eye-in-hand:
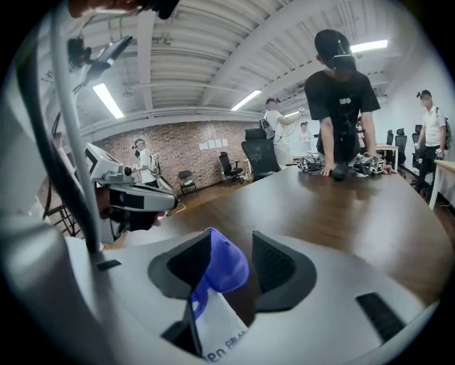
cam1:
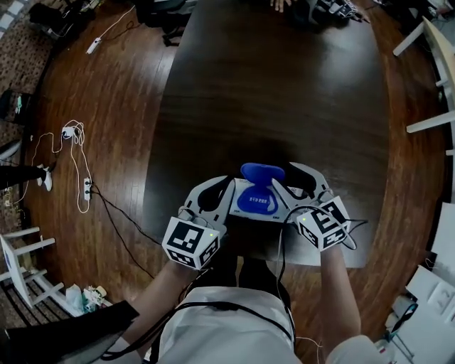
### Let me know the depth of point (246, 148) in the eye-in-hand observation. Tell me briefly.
About 1.25 meters from the camera.

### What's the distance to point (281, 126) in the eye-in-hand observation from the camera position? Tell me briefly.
Roughly 1.41 meters.

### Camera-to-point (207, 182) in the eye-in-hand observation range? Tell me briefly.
The camera is 3.75 meters from point (207, 182) in the eye-in-hand observation.

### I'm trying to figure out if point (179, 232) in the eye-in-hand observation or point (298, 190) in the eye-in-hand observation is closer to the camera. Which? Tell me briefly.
Point (179, 232) in the eye-in-hand observation, it seems.

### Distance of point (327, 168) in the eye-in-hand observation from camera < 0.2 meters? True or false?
false

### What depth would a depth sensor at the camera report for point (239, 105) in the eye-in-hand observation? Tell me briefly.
About 2.73 meters.

